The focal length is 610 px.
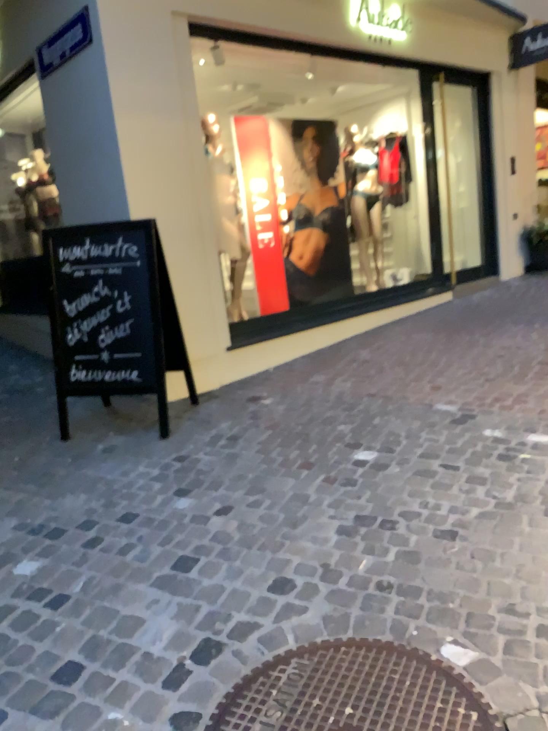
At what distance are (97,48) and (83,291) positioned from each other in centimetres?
152

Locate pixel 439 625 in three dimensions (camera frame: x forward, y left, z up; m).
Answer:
(1.79, -0.49, -0.78)

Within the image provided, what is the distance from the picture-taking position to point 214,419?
372cm

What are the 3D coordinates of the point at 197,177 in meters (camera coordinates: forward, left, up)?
(4.19, 0.52, 1.24)

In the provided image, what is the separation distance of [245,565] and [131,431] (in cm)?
167

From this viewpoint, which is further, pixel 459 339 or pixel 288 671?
pixel 459 339

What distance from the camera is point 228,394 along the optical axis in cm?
423

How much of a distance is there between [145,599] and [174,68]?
11.0 ft

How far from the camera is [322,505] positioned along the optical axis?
100 inches

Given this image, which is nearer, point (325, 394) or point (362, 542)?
point (362, 542)

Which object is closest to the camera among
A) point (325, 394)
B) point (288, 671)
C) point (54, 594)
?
point (288, 671)

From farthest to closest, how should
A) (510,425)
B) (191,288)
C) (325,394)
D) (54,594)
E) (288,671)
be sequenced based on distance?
(191,288), (325,394), (510,425), (54,594), (288,671)

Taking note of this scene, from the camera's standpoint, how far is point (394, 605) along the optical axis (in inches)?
74.9

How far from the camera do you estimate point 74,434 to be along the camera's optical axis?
3.68m

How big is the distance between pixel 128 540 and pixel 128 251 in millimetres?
1702

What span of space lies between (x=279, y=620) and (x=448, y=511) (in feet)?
2.79

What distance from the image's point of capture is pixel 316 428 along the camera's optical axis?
3385 mm

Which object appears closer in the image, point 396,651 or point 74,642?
point 396,651

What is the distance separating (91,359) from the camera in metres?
3.58

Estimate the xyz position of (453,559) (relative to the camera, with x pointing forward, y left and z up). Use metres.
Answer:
(2.08, -0.62, -0.69)

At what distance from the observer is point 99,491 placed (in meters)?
2.88

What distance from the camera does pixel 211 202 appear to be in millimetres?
4395

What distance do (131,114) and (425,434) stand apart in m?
2.67
